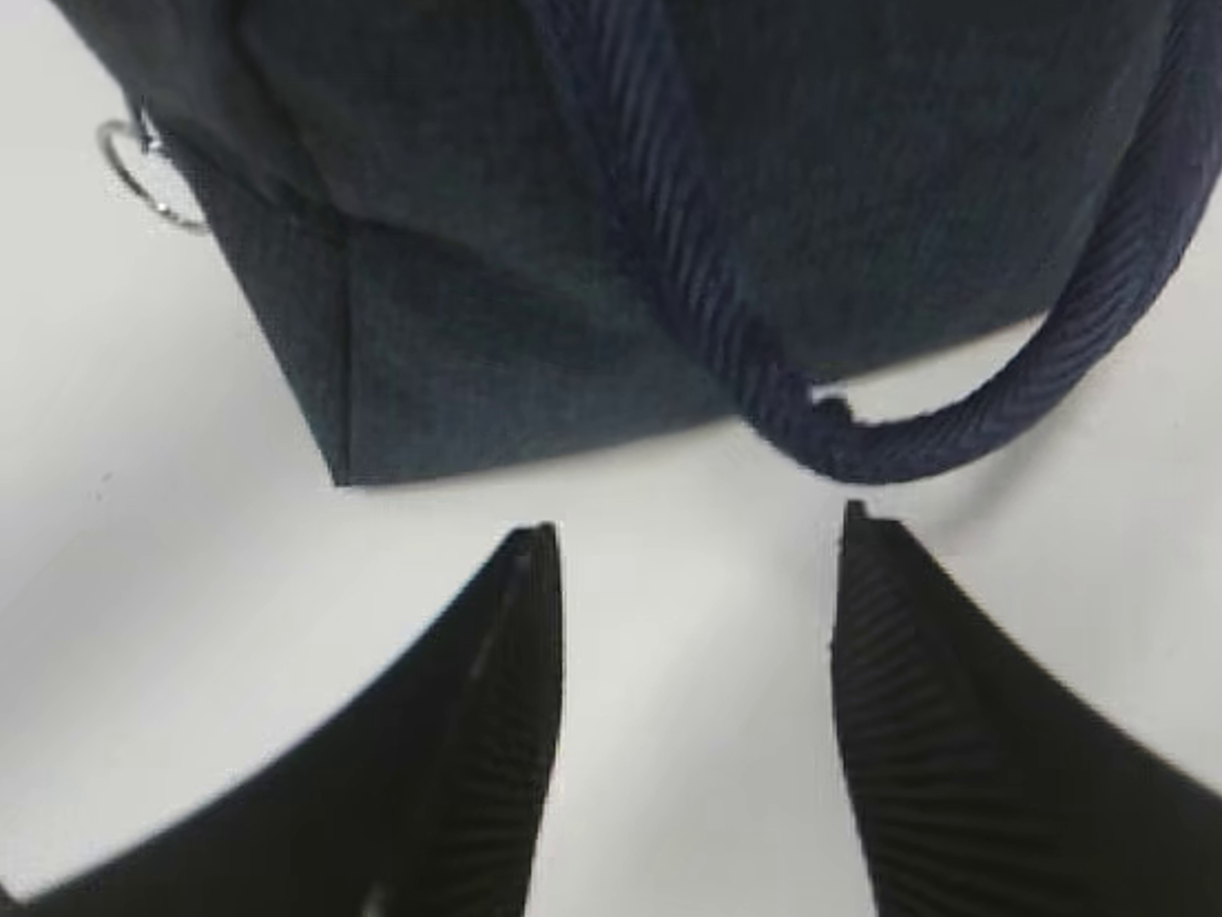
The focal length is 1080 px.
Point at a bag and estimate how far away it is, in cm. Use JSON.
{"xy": [541, 158], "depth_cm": 16.3}
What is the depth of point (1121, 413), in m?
0.299
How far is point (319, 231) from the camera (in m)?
0.193
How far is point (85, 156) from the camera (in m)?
0.324
